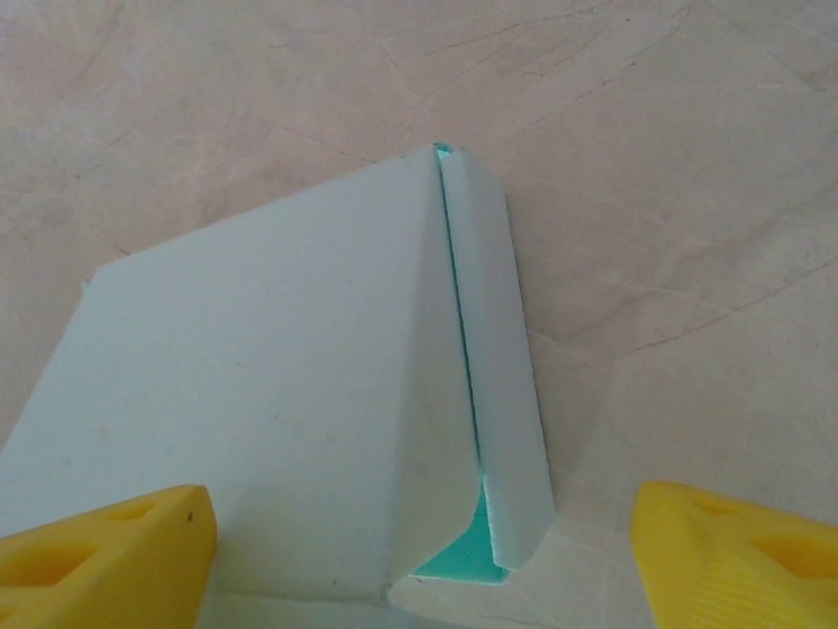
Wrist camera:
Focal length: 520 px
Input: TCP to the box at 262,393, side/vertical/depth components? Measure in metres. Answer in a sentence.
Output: You'd move 0.035 m to the left, 0.007 m up and 0.027 m forward.
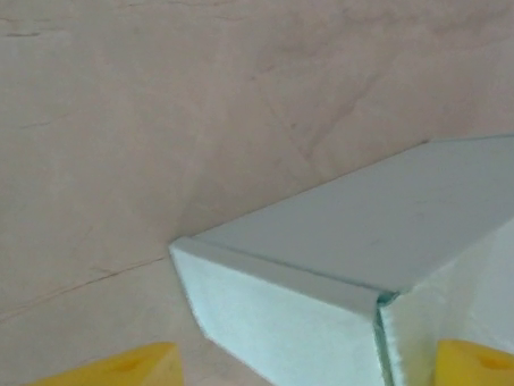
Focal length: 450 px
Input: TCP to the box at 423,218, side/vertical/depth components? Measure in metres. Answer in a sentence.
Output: You'd move 0.033 m to the right, 0.012 m up and 0.041 m forward.
